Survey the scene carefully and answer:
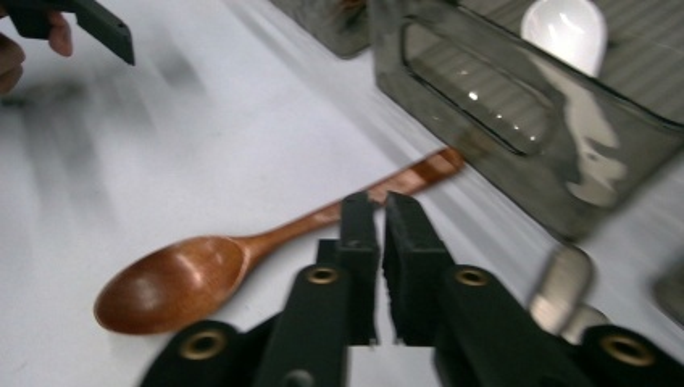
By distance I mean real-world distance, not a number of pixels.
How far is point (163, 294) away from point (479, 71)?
168 millimetres

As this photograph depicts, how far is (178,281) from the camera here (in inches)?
6.41

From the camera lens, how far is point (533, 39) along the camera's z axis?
0.680ft

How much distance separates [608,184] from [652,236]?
0.058 meters

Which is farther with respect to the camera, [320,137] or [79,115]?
[79,115]

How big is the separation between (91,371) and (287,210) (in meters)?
0.114

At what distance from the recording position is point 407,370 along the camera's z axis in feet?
0.452

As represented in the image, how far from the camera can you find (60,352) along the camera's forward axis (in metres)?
0.164

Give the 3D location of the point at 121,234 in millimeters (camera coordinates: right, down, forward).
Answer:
(-123, 23, 196)

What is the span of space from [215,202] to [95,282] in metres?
0.072

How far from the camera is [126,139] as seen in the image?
238 millimetres

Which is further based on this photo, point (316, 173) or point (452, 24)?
point (316, 173)

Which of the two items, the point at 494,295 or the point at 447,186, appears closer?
the point at 494,295

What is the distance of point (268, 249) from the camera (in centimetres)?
16.4

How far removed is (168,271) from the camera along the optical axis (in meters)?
0.165

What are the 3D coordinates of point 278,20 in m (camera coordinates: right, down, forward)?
(-0.052, -0.143, 0.287)

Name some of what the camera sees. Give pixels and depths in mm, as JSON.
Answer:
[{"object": "spoon", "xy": [200, 279], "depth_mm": 161}]

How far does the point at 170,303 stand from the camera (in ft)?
0.515
